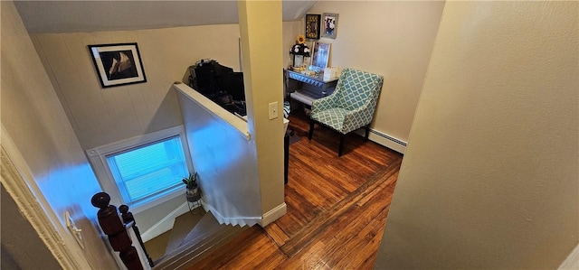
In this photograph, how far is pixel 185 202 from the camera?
381cm

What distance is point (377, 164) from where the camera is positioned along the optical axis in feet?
9.64

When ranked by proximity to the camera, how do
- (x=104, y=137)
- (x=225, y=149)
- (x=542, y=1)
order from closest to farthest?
(x=542, y=1), (x=225, y=149), (x=104, y=137)

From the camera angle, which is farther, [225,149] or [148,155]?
[148,155]

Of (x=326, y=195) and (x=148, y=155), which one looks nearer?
(x=326, y=195)

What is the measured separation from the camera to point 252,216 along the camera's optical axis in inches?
88.5

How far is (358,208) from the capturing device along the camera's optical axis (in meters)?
2.28

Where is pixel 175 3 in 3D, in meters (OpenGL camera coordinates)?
(-1.13, 1.31, -2.40)

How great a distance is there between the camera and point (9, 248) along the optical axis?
0.51 metres

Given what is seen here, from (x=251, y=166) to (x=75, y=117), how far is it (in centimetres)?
215

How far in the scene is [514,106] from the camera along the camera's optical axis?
57 cm

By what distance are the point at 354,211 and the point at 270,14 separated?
1.79 metres

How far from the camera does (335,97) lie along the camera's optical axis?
11.2 ft

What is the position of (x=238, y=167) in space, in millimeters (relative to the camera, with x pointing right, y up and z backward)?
(-459, -292, -2166)

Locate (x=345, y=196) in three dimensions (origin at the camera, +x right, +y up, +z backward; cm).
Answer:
(57, -63, -246)

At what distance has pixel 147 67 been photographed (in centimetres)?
284

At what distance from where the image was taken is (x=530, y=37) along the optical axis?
20.1 inches

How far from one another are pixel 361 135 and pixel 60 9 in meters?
3.48

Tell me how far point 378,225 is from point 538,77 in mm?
1826

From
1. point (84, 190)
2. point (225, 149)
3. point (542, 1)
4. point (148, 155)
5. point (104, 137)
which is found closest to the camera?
point (542, 1)

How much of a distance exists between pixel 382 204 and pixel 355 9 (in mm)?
2362

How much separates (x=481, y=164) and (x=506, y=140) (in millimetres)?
95
